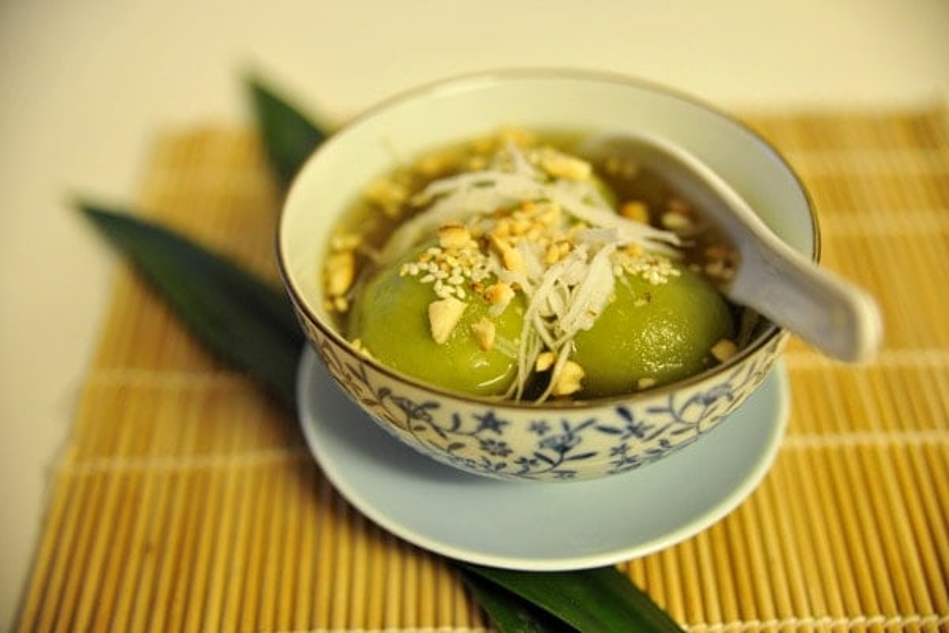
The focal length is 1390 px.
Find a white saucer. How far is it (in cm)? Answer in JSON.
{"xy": [540, 505], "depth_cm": 31.6}
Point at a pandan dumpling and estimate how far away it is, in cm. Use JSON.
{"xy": [416, 331], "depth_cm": 30.5}
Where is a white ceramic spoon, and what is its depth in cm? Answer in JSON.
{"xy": [761, 255], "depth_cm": 30.7}
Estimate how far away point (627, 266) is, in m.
0.316
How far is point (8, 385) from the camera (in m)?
0.382
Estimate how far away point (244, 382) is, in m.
0.375
